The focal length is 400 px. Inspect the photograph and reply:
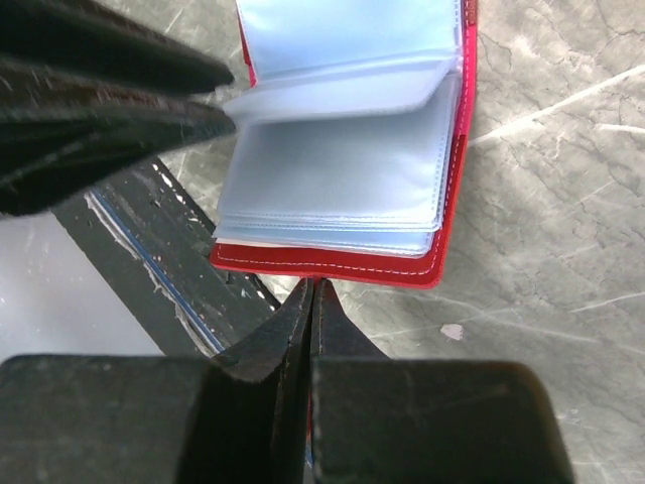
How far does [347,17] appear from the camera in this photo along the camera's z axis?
5.98 inches

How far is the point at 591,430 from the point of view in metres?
0.168

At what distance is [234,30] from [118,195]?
143 millimetres

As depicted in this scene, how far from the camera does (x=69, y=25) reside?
10.4cm

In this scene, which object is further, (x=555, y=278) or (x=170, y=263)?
(x=170, y=263)

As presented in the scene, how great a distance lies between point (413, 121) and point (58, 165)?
122mm

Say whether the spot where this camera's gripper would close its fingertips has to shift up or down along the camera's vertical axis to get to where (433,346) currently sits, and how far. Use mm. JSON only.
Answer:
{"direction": "down", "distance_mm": 33}

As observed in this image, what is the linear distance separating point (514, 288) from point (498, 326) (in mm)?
19

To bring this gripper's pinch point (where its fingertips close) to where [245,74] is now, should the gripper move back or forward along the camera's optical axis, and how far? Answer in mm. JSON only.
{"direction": "forward", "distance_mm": 44}

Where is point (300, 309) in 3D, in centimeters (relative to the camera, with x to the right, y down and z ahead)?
(-0.8, 1.9, 11.1)

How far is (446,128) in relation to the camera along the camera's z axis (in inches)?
5.18

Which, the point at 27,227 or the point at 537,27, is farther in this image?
the point at 27,227

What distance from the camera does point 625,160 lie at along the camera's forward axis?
134 millimetres

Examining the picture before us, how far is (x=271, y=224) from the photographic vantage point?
0.155 meters

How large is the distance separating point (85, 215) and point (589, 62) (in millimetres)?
309

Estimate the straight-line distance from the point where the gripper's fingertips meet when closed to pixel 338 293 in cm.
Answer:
6.0

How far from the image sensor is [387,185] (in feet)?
0.447

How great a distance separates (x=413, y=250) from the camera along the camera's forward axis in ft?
0.423

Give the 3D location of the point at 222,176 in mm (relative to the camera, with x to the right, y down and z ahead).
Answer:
(-60, -35, 221)

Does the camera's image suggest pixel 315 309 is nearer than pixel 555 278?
Yes

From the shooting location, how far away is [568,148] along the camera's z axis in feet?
0.460

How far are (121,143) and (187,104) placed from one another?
26mm

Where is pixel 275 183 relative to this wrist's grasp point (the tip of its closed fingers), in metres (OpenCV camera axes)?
(-0.016, -0.041, 0.009)

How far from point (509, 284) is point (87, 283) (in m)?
0.311

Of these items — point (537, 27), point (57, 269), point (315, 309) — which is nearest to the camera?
point (315, 309)

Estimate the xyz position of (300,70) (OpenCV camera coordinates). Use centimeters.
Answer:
(-1.2, -7.2, 16.7)

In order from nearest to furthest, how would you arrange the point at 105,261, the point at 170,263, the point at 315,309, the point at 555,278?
the point at 315,309 → the point at 555,278 → the point at 170,263 → the point at 105,261
